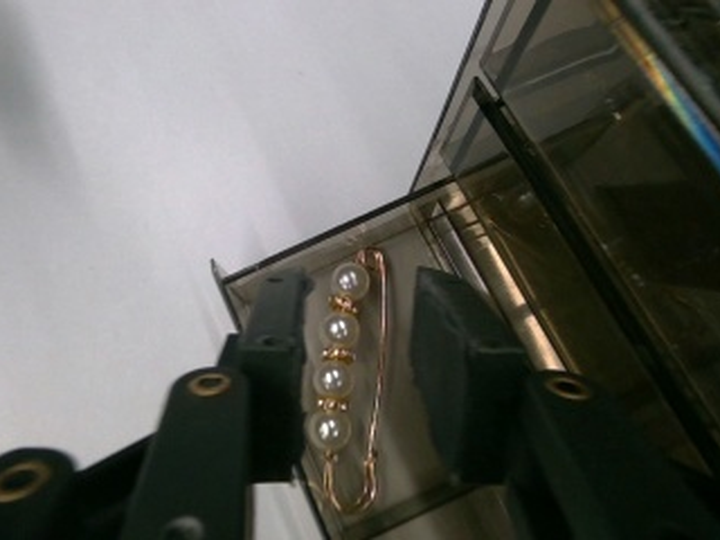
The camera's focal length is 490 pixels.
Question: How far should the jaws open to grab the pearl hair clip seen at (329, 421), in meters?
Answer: 0.020 meters.

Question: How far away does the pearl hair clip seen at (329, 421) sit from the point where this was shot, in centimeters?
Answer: 14.3 centimeters.

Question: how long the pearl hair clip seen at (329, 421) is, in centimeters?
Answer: 7.5 centimeters.

